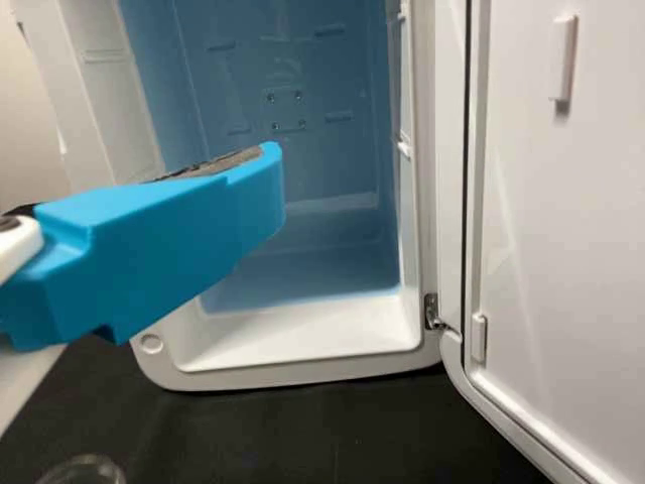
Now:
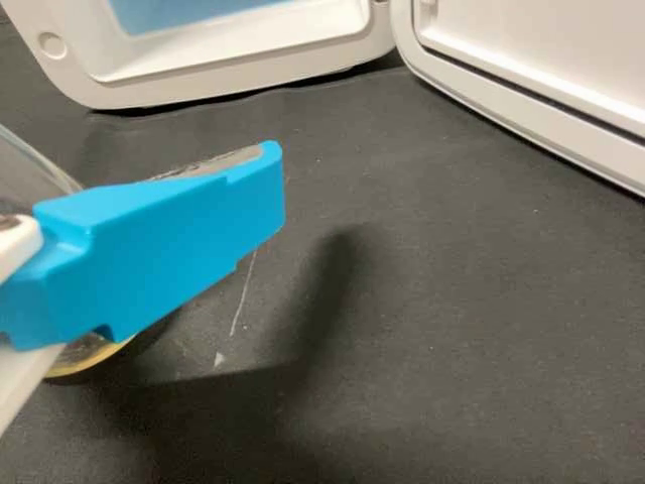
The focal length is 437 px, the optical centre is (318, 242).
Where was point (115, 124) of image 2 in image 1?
[188, 404]
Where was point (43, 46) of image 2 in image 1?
[143, 343]
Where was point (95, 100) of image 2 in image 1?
[174, 383]
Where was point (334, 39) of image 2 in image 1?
[388, 353]
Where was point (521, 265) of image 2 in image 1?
out of view
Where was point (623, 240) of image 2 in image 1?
out of view
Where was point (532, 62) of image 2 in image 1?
[578, 448]
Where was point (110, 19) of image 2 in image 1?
[196, 308]
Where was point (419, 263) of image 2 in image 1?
out of view
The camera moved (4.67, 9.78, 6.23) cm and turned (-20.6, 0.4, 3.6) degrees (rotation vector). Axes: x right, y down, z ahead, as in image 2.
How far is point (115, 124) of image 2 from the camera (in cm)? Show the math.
Match in image 1: (188, 404)
Lens distortion: small
With the camera's turn undone = (188, 404) rotated by (20.6, -0.4, -3.6) degrees = (198, 248)
Shift in y = 248 − 124 = 124 px
Pixels from centre = 248 − 242 = 6 px
Depth = (focal length × move down − pixels from centre × move ahead) / shift = (437 × 9.78 − 6 × 6.23) / 124 = (4273.86 − 37.38) / 124 = 4236.48 / 124 = 34.2 cm
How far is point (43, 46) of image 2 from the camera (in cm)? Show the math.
Match in image 1: (143, 343)
Lens distortion: small
With the camera's turn undone = (143, 343) rotated by (20.6, -0.4, -3.6) degrees = (145, 195)
Shift in y = 195 − 46 = 149 px
Pixels from centre = 195 − 242 = -47 px
Depth = (focal length × move down − pixels from centre × move ahead) / shift = (437 × 9.78 − (-47) × 6.23) / 149 = (4273.86 − (-292.81)) / 149 = 4566.67 / 149 = 30.6 cm
